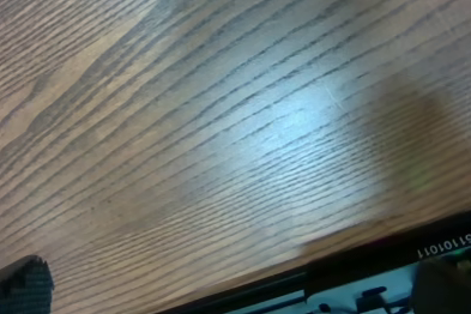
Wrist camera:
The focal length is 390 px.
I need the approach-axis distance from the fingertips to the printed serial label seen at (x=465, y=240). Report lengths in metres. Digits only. 0.111
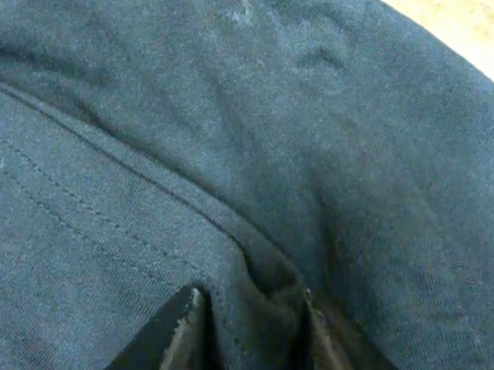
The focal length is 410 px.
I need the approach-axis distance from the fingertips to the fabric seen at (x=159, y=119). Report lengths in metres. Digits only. 0.036
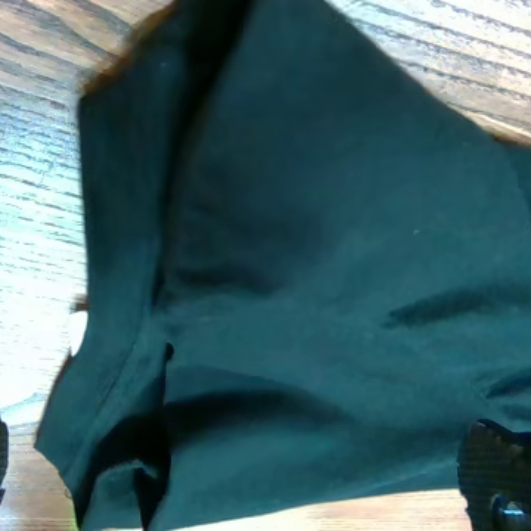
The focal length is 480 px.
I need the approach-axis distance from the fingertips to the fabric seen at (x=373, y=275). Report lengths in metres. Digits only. 0.076
